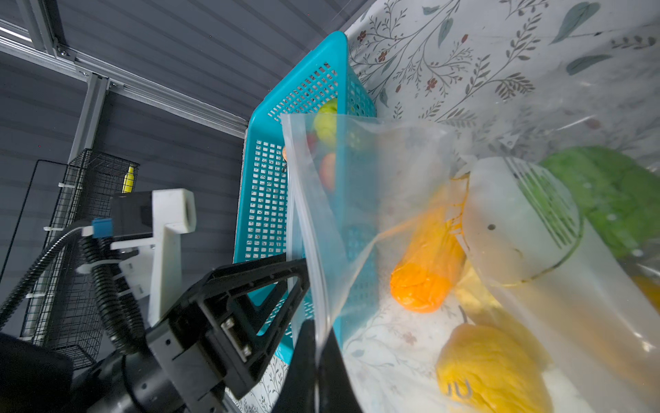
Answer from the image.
distance pixel [365, 70] and pixel [306, 21]
Report lengths in inches. Round it. Digits only. 8
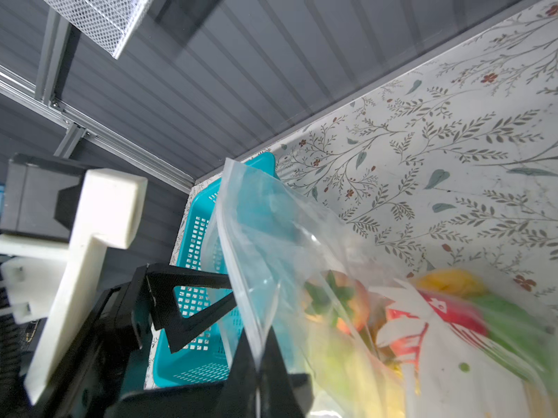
distance pixel [368, 170] and pixel [509, 107]
Report lengths in inches. Round it. Digits only. 7
